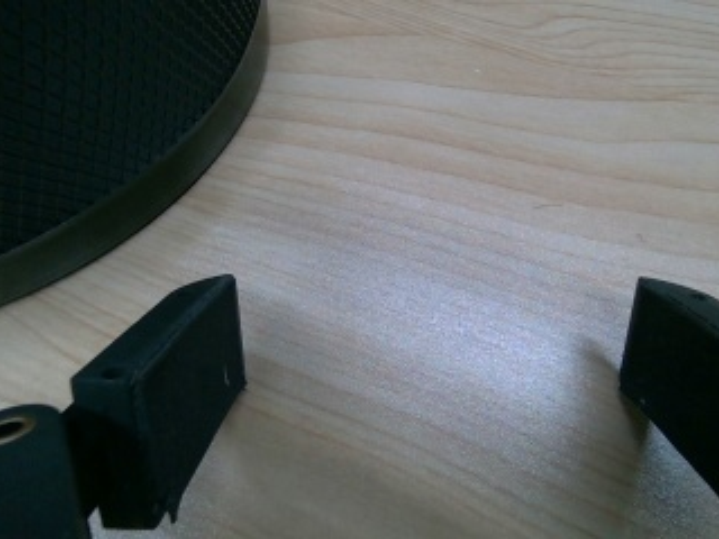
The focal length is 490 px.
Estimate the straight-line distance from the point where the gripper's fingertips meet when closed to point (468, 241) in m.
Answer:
0.017

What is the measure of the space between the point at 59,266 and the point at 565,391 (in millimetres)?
113

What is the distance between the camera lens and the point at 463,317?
10.7 centimetres

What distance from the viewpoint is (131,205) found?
0.372 ft

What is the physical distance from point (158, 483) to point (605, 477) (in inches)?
3.06

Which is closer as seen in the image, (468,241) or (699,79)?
(468,241)

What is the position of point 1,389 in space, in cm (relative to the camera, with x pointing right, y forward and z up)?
(-7.4, 10.5, -2.5)

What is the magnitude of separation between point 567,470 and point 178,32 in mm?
118

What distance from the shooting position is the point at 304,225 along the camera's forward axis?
121mm

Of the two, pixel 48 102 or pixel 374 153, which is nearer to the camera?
pixel 48 102

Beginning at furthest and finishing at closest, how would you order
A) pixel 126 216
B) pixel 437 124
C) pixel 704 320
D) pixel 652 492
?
1. pixel 437 124
2. pixel 126 216
3. pixel 652 492
4. pixel 704 320

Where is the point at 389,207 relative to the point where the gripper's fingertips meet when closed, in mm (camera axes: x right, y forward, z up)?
(-8, 10, 22)

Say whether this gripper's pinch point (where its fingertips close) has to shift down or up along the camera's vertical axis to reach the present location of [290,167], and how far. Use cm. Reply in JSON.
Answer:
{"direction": "up", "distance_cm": 3.3}

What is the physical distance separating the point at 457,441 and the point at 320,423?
0.089 feet

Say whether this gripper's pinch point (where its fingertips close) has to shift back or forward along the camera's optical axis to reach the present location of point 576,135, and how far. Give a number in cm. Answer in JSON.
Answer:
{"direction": "forward", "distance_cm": 1.9}

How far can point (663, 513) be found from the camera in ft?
0.282

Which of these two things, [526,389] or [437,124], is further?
[437,124]

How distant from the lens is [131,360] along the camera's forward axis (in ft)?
0.203

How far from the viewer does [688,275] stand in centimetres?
10.9

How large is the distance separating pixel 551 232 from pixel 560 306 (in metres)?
0.020

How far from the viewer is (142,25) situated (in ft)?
0.318

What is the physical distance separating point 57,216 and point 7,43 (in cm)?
3.3

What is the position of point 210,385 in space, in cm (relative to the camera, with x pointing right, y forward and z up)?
(-2.3, 7.7, -1.8)

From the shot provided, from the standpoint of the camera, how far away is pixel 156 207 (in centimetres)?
12.0

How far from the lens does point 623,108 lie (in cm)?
13.5

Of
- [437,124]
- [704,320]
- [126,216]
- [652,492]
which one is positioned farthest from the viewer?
[437,124]

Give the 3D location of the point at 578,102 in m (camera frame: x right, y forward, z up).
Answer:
(0.063, 0.137, 0.048)
